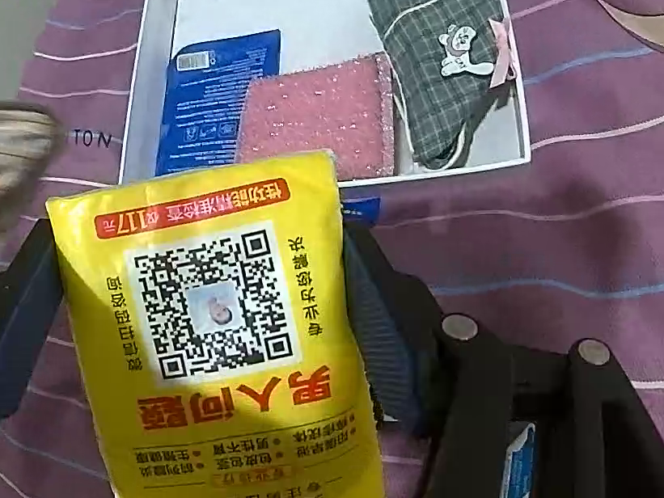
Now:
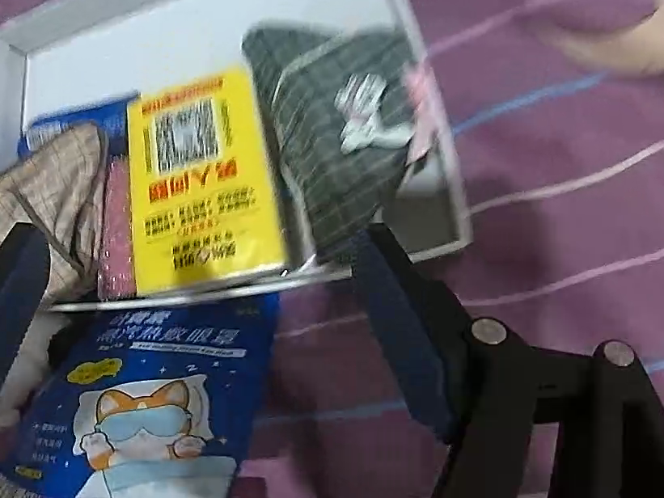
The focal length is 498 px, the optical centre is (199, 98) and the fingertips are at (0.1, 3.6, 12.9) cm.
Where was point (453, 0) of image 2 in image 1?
out of view
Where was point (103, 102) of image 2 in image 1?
[245, 35]
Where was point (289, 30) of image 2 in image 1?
out of view
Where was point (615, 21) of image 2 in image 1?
out of view
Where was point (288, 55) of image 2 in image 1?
[405, 3]
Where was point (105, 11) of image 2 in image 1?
out of view
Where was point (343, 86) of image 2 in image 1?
[444, 29]
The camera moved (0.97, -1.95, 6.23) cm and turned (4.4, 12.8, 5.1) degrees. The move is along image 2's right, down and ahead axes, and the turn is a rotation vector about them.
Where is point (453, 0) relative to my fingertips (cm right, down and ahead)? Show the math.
Same point in image 1: out of view, so can't triangulate
Estimated depth: about 21.9 cm
Right of the camera: about 12.5 cm
Down from the camera: about -4.8 cm
From the fingertips = (right, down, depth) - fingertips = (12.5, -4.8, 21.9) - (0.1, 3.6, 12.9) = (12.4, -8.4, 9.0) cm
Between the fingers? no
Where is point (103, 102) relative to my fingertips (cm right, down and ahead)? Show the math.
Same point in image 1: (245, 35)
Lens distortion: too large to triangulate
Estimated depth: about 30.6 cm
Right of the camera = (x - centre x) * depth / focal length = (103 - 199) * 30.6 / 498 = -5.9 cm
Down from the camera = (y - centre y) * depth / focal length = (102 - 98) * 30.6 / 498 = 0.2 cm
From the fingertips = (right, down, depth) - fingertips = (-5.9, 0.2, 30.6) - (0.1, 3.6, 12.9) = (-6.0, -3.4, 17.7) cm
Between the fingers? no
